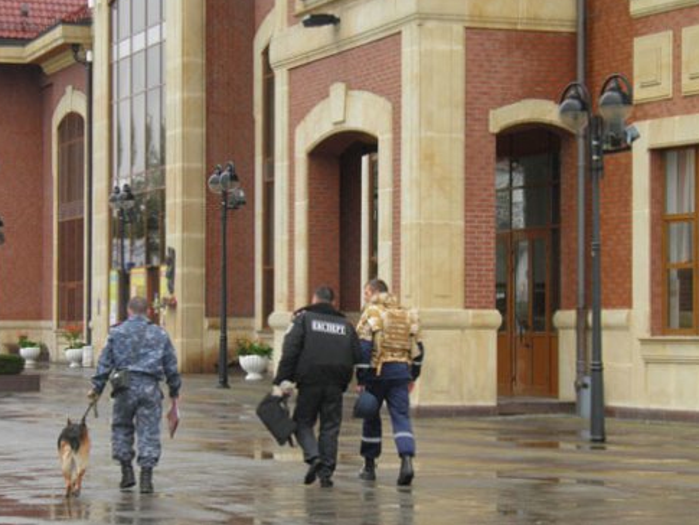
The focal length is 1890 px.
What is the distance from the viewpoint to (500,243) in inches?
1257

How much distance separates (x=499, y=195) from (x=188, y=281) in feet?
49.1

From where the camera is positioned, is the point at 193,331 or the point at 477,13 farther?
the point at 193,331

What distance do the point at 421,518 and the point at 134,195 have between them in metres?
36.5

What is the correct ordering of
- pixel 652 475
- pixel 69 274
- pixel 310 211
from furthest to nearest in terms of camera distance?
pixel 69 274 > pixel 310 211 > pixel 652 475

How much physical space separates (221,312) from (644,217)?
1728cm

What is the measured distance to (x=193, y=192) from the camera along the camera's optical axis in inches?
1795

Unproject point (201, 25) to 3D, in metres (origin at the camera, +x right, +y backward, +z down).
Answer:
(-3.55, -45.31, -5.67)

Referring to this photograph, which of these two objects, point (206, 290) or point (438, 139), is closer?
point (438, 139)

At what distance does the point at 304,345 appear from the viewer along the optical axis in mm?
16748

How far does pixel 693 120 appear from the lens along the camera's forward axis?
26619 mm

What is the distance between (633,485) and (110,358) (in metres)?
4.80

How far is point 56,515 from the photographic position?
14347mm

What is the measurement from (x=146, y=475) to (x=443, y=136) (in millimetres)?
12887

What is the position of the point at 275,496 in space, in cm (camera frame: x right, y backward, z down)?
(-62, -1585, 196)

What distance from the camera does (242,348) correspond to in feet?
139

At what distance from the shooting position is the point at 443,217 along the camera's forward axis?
28.1 meters

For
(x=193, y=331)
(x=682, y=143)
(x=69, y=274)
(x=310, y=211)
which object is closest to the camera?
(x=682, y=143)

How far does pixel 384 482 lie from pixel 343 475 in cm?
87

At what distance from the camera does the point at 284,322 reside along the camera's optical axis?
1298 inches

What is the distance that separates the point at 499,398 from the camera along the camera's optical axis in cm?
2985

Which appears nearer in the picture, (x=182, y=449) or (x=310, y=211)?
(x=182, y=449)

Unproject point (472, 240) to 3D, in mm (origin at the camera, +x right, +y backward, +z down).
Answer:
(1837, -28349, -335)
